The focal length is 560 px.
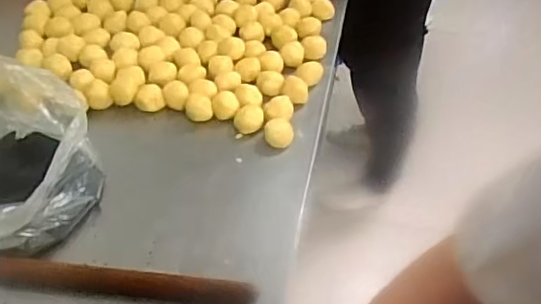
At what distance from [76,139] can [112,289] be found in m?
0.191

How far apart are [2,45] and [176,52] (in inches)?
16.79

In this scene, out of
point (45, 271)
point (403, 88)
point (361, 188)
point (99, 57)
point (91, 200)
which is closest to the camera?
point (45, 271)

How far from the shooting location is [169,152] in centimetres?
77.5

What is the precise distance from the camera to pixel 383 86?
5.271 ft

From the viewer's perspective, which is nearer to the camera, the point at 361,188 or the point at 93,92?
the point at 93,92

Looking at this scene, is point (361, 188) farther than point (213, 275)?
Yes

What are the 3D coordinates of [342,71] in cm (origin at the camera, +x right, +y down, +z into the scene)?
(21.1, -23.6, 167.2)

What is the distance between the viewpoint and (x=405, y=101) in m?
1.718

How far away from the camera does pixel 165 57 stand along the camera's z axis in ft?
2.917

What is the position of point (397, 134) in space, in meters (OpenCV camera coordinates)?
(0.414, -0.057, 1.844)

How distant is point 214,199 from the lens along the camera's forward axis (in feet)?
2.468

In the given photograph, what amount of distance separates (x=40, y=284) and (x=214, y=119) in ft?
1.091

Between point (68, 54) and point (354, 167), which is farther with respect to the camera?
point (354, 167)

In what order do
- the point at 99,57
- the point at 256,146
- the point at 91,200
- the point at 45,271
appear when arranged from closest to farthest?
the point at 45,271 → the point at 91,200 → the point at 256,146 → the point at 99,57

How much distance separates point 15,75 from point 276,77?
1.199ft

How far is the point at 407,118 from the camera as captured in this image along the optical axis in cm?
178.5

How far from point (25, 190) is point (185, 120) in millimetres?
245

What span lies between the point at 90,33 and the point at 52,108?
237mm

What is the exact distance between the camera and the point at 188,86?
85.3 centimetres

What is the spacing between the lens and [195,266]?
0.665 metres

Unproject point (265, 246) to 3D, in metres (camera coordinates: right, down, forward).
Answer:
(-0.006, 0.120, 0.712)

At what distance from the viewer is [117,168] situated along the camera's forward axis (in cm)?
73.6
